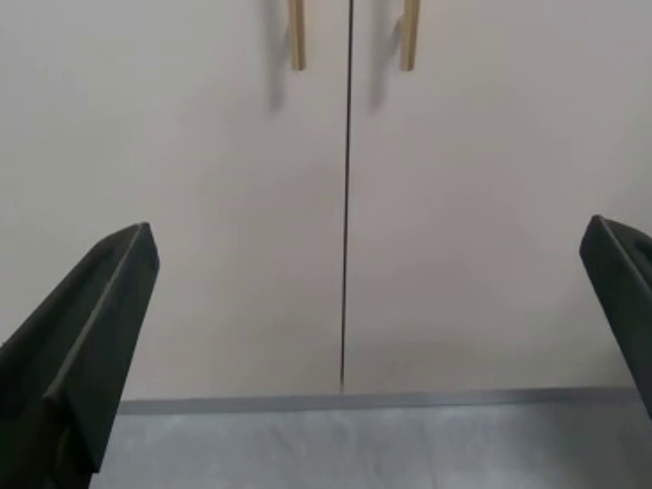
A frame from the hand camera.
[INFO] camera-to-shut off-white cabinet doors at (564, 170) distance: 0.534 m
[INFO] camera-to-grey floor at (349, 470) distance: 0.816 m
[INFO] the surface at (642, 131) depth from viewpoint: 0.510 m
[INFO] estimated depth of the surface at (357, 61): 0.452 m
